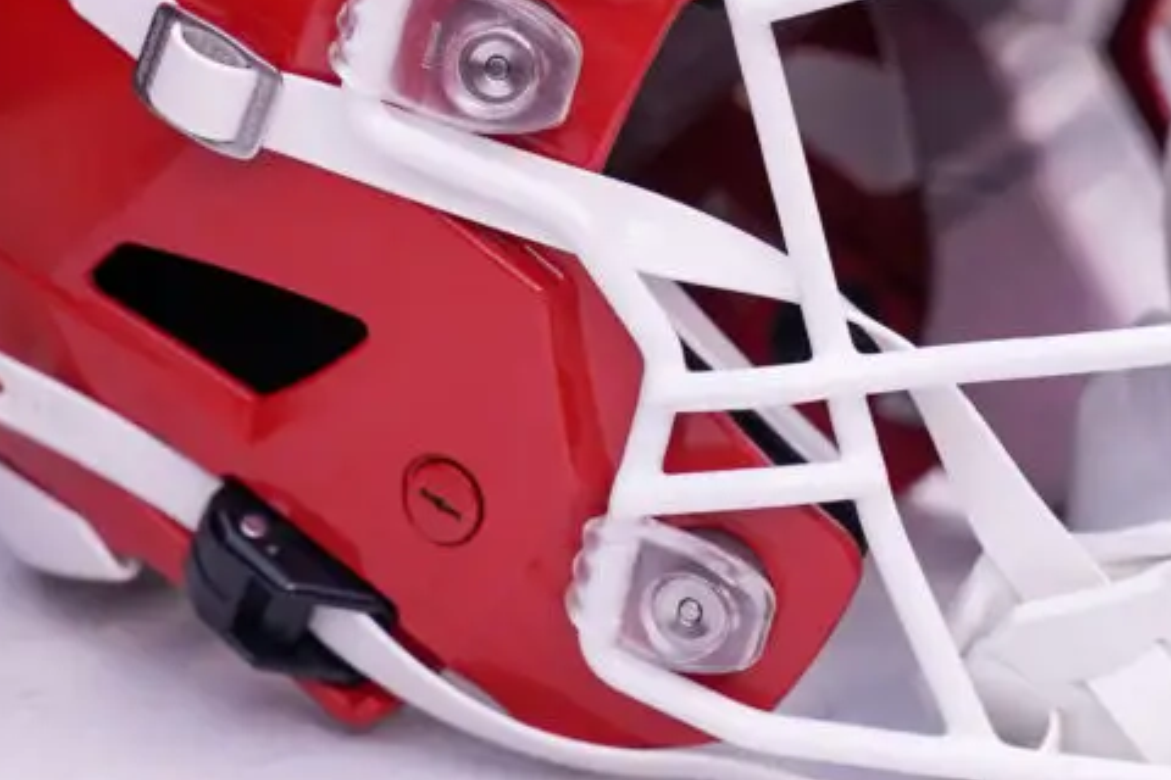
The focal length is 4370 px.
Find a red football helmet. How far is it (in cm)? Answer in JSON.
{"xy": [635, 37], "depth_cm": 71.4}
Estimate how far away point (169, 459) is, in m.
0.77
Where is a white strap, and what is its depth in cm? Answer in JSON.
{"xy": [406, 669], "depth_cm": 75.2}
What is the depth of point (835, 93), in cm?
90.0
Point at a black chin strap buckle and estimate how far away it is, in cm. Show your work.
Position in the image: (272, 588)
Endpoints: (203, 510), (364, 681)
Span in the image = sqrt((364 - 203)^2 + (681 - 510)^2) = 235 px
Physical span ≈ 4.0 cm
Depth = focal length * physical span / span in the image = 4370 * 4.0 / 235 = 74.4 cm
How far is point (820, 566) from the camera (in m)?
0.73
